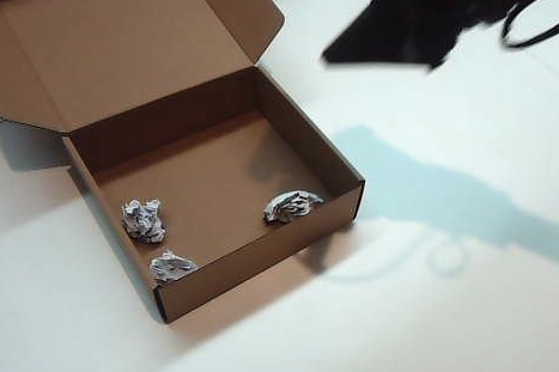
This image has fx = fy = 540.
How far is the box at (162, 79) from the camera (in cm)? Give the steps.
True span ≈ 24.4 cm
Endpoints: (62, 135), (280, 15)
Span in the image = √((280 - 62)² + (135 - 15)²) = 249 px
Distance = focal length × true span / span in the image = 540 × 24.4 / 249 = 52.9 cm
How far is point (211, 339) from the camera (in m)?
0.457
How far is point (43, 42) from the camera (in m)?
0.540
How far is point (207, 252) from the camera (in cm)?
50.2
